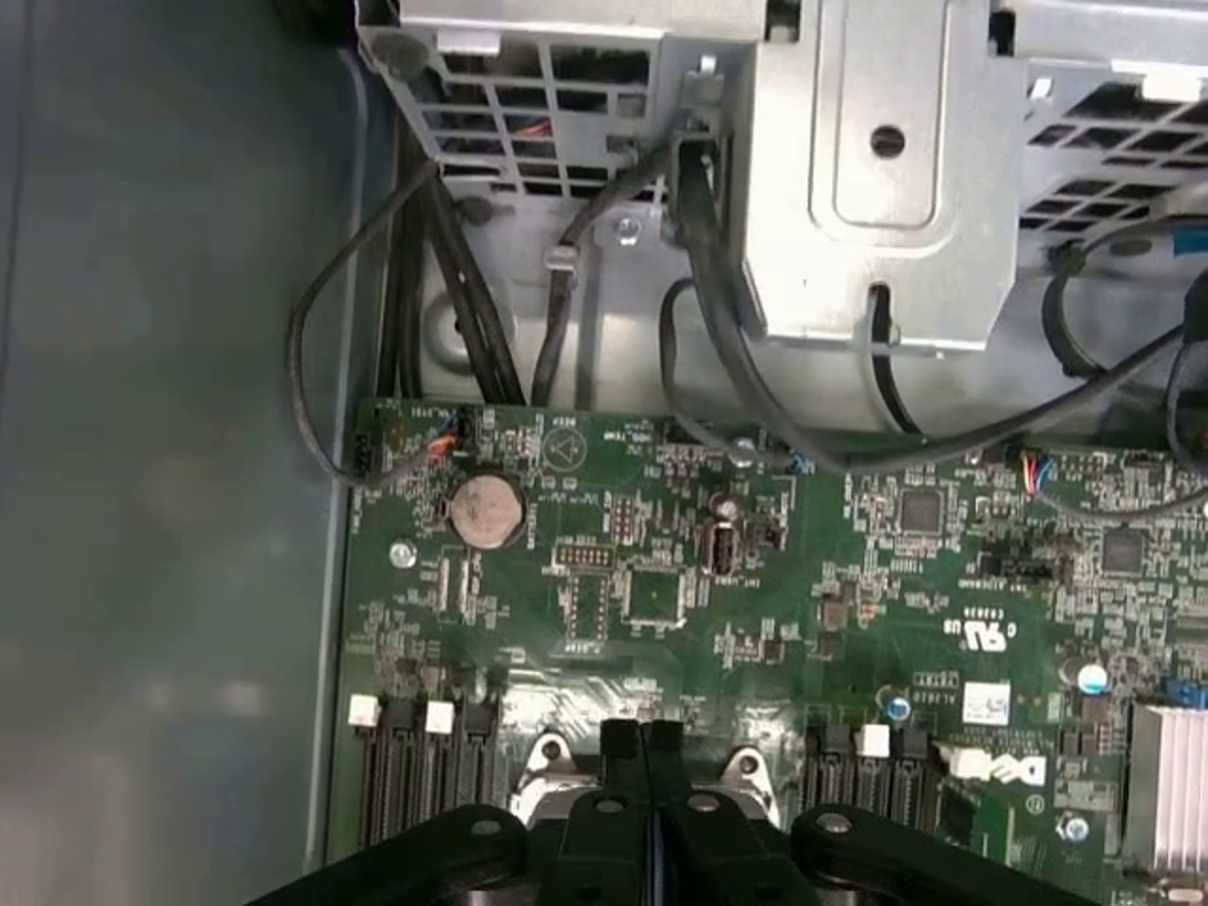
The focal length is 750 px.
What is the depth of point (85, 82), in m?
0.102
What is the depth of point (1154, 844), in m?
0.200
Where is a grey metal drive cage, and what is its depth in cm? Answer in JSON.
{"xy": [888, 170], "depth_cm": 13.1}
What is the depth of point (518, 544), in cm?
21.3
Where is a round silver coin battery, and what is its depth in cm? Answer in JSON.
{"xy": [487, 506], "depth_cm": 20.8}
